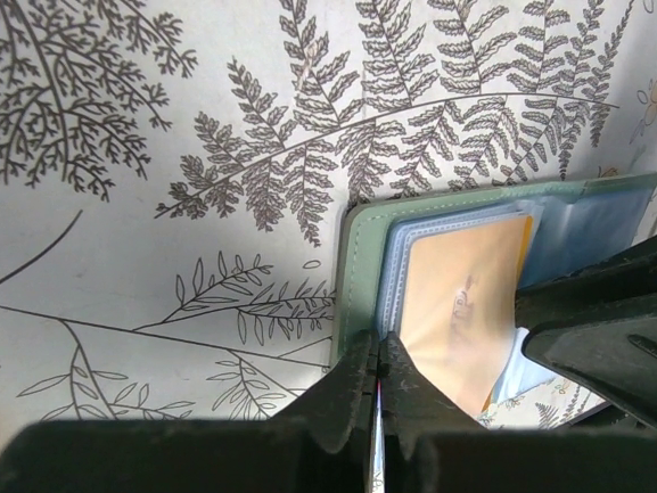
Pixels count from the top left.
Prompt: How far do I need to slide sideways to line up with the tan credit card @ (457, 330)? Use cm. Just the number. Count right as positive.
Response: 2.7

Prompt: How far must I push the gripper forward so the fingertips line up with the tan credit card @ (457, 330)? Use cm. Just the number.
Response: 1.2

